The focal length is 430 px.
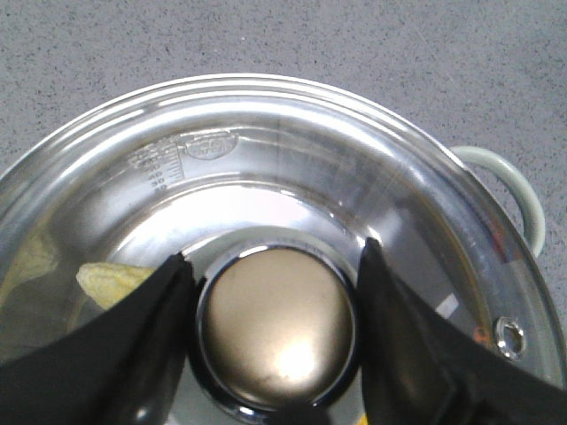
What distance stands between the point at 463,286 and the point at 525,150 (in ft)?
0.783

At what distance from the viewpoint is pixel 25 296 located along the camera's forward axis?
19.0 cm

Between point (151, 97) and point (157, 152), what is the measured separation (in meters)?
0.029

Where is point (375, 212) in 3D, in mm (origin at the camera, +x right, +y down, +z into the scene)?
(49, 11, 234)

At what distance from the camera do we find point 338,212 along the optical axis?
0.840ft

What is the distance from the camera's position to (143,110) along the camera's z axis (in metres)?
0.198

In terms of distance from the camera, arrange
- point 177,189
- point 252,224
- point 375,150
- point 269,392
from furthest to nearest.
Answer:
point 252,224 > point 177,189 > point 375,150 > point 269,392

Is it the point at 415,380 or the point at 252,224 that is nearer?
the point at 415,380

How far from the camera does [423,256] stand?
0.215m

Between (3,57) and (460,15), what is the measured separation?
1.355 ft

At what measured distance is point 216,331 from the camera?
0.104 meters

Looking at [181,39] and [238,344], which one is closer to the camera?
[238,344]

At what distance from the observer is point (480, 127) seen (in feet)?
1.262

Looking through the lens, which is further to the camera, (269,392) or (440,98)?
(440,98)

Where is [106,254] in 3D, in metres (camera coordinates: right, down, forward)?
(-0.095, 0.033, 0.235)

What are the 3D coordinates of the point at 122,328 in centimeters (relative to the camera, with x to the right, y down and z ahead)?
(-2.9, 2.5, 7.9)

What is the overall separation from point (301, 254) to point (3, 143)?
0.305 meters

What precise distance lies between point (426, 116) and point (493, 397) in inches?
13.64

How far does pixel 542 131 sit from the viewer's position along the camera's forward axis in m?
0.391

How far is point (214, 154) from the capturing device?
231 millimetres

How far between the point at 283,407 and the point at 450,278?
13.1 centimetres

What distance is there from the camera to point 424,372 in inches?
3.07

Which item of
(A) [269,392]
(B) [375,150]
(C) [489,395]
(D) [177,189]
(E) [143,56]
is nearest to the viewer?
(C) [489,395]
